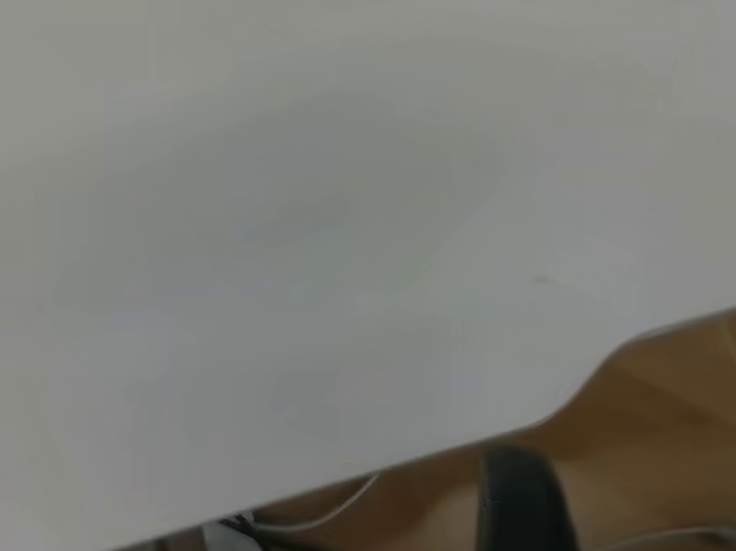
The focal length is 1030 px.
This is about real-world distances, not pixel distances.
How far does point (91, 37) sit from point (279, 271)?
149mm

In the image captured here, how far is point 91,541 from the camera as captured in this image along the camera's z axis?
43.6 centimetres

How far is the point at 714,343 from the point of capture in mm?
1244

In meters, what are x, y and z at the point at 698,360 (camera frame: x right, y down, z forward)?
(0.393, 0.101, 1.238)

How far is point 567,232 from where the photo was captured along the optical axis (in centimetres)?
46.3

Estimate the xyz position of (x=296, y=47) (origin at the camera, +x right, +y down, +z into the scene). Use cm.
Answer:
(-3.4, -10.8, 49.0)

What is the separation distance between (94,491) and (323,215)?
0.157m

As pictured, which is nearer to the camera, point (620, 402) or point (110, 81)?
point (110, 81)

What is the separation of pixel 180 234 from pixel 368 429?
124mm

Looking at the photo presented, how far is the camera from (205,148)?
478 millimetres

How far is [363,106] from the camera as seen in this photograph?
0.481 m

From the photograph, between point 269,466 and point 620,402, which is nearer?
point 269,466

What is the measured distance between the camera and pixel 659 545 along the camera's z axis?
3.868ft

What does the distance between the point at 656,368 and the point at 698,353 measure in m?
0.054

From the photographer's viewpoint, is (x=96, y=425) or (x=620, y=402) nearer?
(x=96, y=425)

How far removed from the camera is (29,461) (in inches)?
17.53

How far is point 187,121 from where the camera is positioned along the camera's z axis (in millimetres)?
482

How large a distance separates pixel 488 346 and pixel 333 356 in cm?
6.8

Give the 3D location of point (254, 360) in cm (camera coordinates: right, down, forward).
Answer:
(-5.0, 3.8, 45.3)

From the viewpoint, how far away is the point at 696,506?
1.190 metres

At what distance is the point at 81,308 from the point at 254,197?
9.2cm
